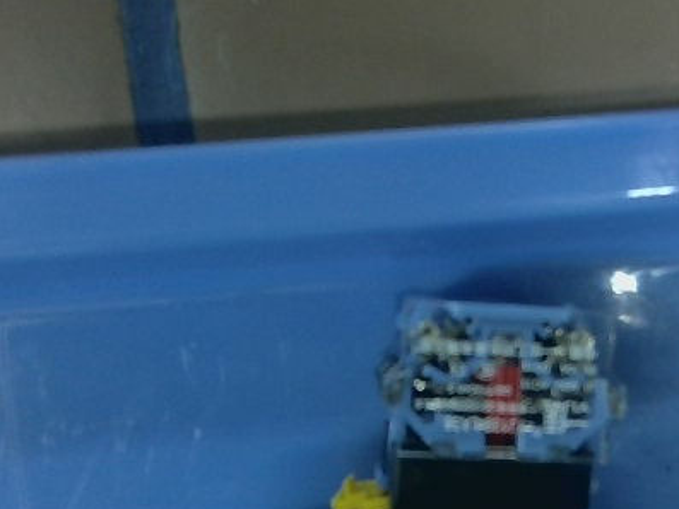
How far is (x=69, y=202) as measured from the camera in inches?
4.95

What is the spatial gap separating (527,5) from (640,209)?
4.6cm

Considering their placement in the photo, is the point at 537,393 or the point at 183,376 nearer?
the point at 537,393

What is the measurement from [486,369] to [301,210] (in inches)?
1.54

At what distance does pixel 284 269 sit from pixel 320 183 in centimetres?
2.1

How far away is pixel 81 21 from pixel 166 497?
0.09 m

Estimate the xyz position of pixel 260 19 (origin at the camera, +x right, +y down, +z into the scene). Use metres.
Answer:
(-0.014, -0.043, 0.148)

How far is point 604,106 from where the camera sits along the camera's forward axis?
0.15 m

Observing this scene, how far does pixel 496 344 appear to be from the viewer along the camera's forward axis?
128mm

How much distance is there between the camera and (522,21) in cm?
14.7

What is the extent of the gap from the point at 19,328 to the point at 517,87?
0.332 ft

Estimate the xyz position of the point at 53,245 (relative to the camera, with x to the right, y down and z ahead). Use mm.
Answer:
(-44, -1, 127)

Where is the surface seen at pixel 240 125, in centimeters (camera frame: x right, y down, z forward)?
(-1.8, -2.4, 14.8)

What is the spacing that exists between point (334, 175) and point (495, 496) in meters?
0.06

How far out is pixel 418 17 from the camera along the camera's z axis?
5.79 inches

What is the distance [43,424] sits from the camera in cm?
14.9

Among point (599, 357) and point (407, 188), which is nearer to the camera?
point (407, 188)

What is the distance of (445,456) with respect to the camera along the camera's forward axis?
0.13m

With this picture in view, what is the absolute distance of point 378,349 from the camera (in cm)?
14.7

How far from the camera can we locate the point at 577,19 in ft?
0.48
